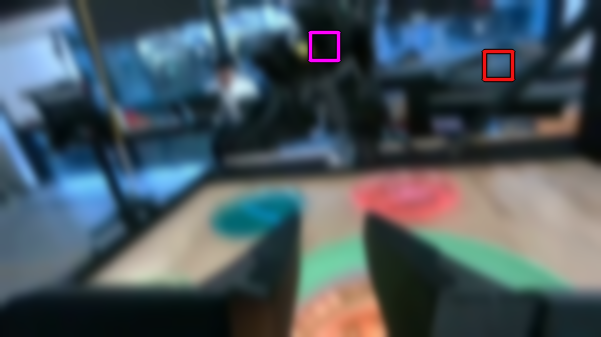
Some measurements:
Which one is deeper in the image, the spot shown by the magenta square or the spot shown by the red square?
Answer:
The spot shown by the red square
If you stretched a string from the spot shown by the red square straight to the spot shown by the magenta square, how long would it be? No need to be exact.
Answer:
0.8 meters
